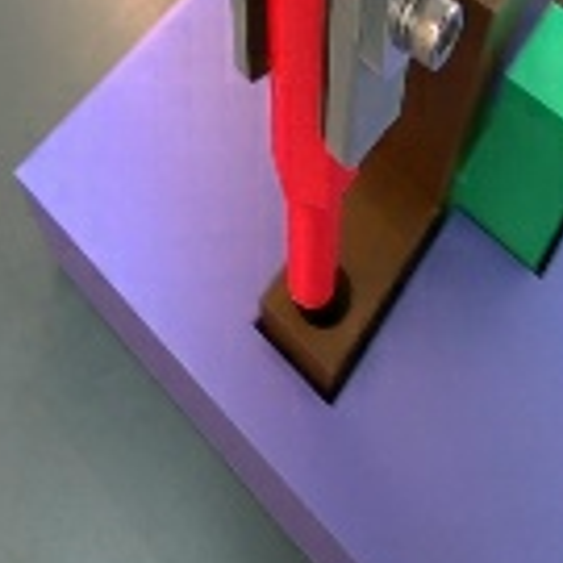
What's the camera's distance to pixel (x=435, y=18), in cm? 11.3 cm from the camera.
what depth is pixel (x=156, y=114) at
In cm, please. Estimated at 24.8 cm.
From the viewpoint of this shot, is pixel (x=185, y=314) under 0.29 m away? Yes
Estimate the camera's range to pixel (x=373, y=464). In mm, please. Around 204 mm.
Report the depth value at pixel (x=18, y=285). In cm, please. Looks like 28.2 cm.
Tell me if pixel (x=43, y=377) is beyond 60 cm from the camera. No
